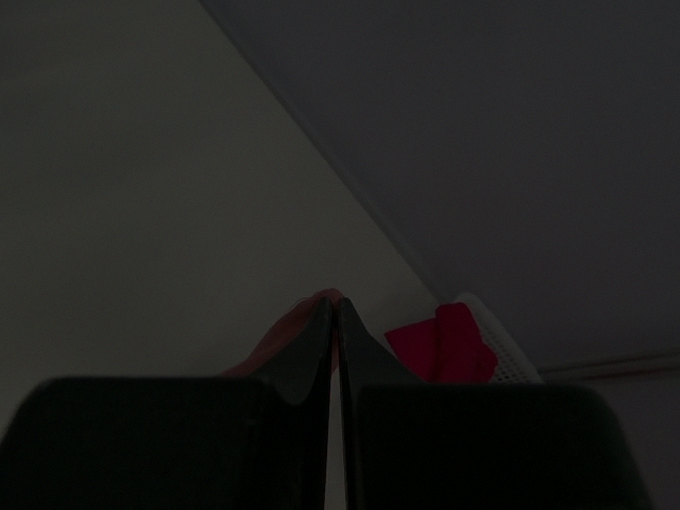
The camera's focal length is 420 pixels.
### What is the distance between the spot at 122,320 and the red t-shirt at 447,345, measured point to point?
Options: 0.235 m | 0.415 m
0.415 m

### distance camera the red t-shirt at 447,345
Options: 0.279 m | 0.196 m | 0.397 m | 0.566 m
0.566 m

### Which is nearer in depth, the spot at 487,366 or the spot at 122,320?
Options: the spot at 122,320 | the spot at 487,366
the spot at 122,320

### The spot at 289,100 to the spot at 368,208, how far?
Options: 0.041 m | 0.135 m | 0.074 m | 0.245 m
0.245 m

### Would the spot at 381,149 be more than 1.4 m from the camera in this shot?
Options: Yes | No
No

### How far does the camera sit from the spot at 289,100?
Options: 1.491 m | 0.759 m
0.759 m

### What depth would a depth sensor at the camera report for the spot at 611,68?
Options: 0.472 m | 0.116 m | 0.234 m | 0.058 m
0.472 m

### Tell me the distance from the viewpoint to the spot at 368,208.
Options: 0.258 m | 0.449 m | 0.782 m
0.782 m

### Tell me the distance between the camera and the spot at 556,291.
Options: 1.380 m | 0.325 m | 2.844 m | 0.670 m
0.670 m

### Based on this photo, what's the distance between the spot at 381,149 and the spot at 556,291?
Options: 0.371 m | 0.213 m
0.371 m

